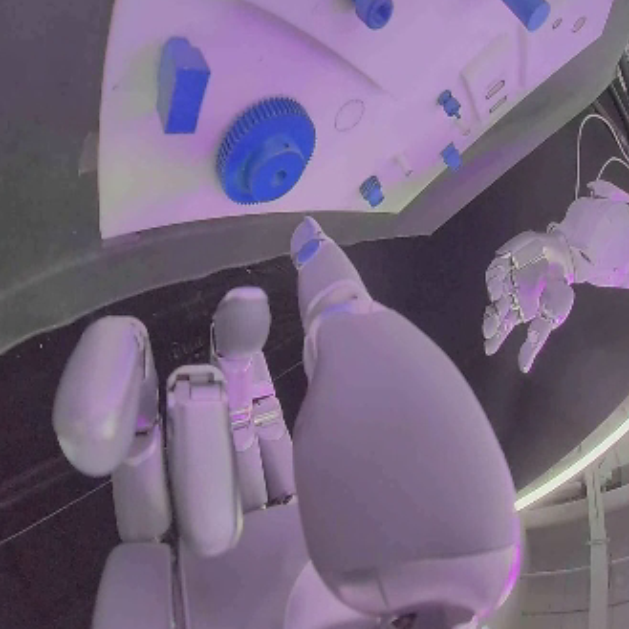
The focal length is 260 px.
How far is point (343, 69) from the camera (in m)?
0.116
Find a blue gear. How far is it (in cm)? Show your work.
Location: (268, 148)
Opposite edges: (237, 202), (293, 100)
Size in pixels = √((293 - 237)² + (202 - 100)²) = 116 px
Actual size ≈ 6.1 cm
Distance from the camera = focal length × actual size / size in pixels = 260 × 6.1 / 116 = 13.7 cm
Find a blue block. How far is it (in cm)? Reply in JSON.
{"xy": [186, 92], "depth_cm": 6.6}
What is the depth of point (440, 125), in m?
0.214
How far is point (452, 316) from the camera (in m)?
1.040
